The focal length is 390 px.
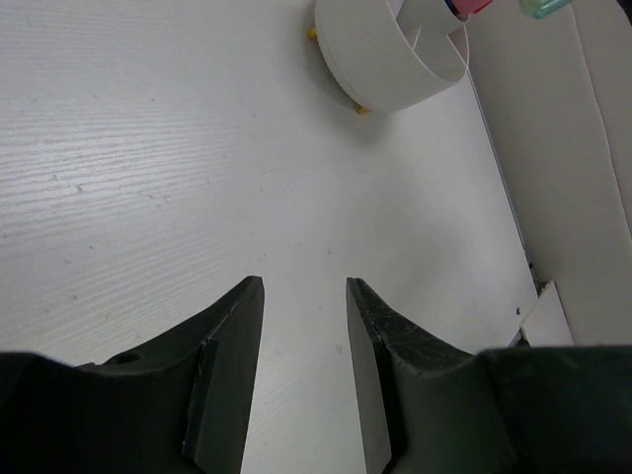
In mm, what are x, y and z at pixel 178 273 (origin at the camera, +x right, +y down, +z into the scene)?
(-90, 20, 248)

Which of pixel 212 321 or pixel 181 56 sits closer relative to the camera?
pixel 212 321

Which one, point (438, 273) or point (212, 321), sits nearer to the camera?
point (212, 321)

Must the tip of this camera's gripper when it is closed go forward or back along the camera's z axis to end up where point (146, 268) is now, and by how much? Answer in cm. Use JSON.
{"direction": "forward", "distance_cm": 8.6}

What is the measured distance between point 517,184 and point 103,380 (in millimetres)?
774

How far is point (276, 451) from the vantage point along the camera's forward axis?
0.893 ft

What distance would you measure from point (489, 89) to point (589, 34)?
155mm

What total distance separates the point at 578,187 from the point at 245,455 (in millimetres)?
662

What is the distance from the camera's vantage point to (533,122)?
65.3 cm

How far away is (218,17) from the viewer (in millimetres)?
306

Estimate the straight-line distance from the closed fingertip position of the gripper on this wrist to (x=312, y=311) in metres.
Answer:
0.173

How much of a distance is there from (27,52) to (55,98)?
26mm

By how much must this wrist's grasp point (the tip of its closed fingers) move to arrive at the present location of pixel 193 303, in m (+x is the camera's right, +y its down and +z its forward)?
(-0.076, 0.024, 0.102)

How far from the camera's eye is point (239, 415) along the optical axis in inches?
4.15

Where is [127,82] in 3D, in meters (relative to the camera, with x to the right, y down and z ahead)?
(-0.123, -0.103, 0.247)

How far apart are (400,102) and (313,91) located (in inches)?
3.35

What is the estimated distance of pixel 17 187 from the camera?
198 mm

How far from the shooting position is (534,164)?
0.673m

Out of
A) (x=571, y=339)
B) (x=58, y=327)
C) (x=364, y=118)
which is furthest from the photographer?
(x=571, y=339)

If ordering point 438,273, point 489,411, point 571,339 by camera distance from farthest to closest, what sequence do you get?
1. point 571,339
2. point 438,273
3. point 489,411

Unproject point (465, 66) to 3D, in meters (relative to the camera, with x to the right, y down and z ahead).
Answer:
(0.145, -0.174, 0.380)

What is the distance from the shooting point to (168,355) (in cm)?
7.5

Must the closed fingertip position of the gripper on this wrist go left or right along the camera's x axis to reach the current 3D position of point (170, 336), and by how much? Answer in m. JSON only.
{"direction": "left", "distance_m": 0.029}

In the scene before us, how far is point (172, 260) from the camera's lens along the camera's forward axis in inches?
9.72

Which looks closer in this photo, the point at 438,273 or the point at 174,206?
the point at 174,206

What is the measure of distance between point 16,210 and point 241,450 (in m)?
0.176

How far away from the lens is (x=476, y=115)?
62.1 cm
